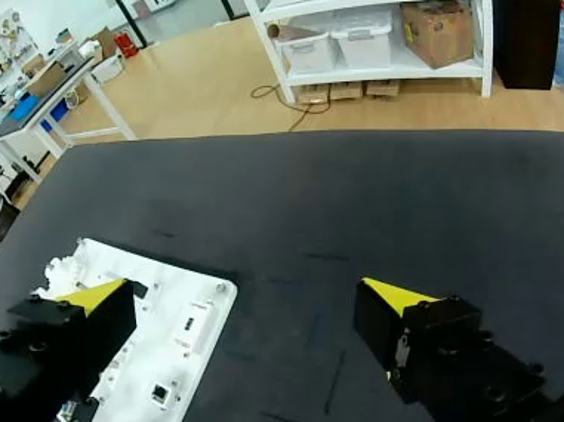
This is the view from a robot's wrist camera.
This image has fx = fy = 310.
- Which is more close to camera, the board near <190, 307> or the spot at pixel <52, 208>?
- the board near <190, 307>
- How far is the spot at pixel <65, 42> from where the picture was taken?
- ~2.48 meters
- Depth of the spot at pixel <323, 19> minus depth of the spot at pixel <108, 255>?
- ~0.99 meters
